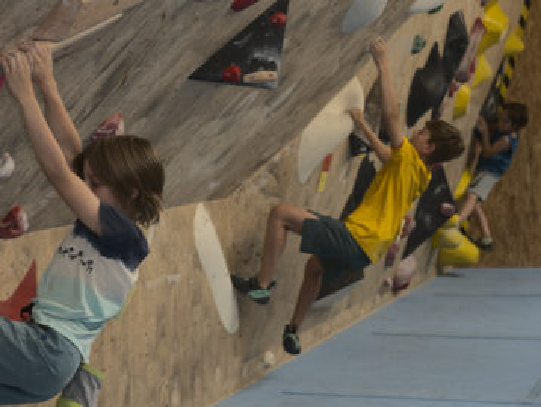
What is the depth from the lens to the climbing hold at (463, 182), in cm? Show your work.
Opposite edges: (470, 169), (455, 199)
True size parallel to the image plane ≈ 23.2 cm
Apparent size = sqrt((470 - 455)^2 + (199 - 169)^2) = 34 px
Focal length ≈ 1030 px
Depth = focal length * true size / apparent size = 1030 * 23.2 / 34 = 702.8 cm
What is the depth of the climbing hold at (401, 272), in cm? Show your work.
Opposite edges: (413, 255), (394, 293)
True size parallel to the image plane ≈ 26.9 cm
Apparent size = sqrt((413 - 394)^2 + (293 - 255)^2) = 42 px
Depth = focal length * true size / apparent size = 1030 * 26.9 / 42 = 659.7 cm
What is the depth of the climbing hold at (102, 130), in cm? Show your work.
Opposite edges: (85, 139), (124, 129)
True size parallel to the image plane ≈ 10.5 cm
Apparent size = sqrt((124 - 85)^2 + (139 - 129)^2) = 40 px
Depth = focal length * true size / apparent size = 1030 * 10.5 / 40 = 270.4 cm
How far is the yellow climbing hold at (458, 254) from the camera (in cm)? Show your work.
Opposite edges: (437, 252), (480, 252)
True size parallel to the image plane ≈ 30.8 cm
Apparent size = 480 - 437 = 43 px
Depth = focal length * true size / apparent size = 1030 * 30.8 / 43 = 737.8 cm
